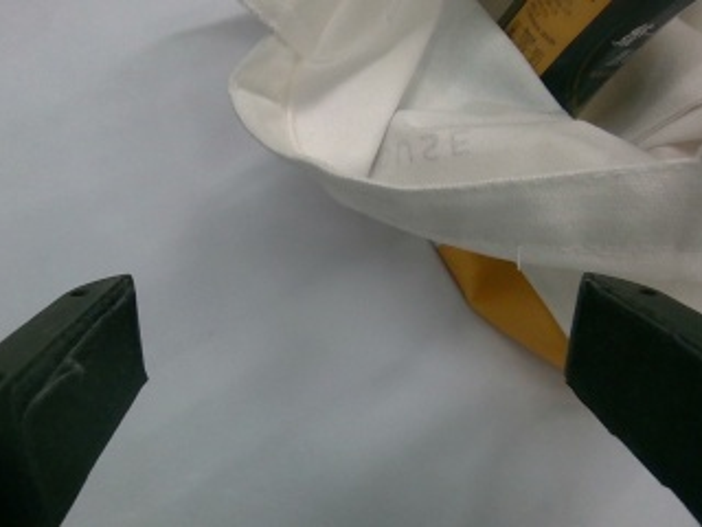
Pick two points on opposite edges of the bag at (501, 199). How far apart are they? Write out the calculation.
Actual span ≈ 12.0 cm
Endpoints: (501, 31), (501, 328)
Span in the image = 328 − 31 = 297 px
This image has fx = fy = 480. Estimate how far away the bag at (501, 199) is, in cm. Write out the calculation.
Distance = focal length × actual span ÷ span in the image = 480 × 12.0 ÷ 297 = 19.4 cm
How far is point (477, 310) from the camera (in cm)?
19.9
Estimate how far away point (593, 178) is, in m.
0.109
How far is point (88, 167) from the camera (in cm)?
19.5
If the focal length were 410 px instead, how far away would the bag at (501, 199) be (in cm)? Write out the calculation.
Distance = focal length × actual span ÷ span in the image = 410 × 12.0 ÷ 297 = 16.6 cm
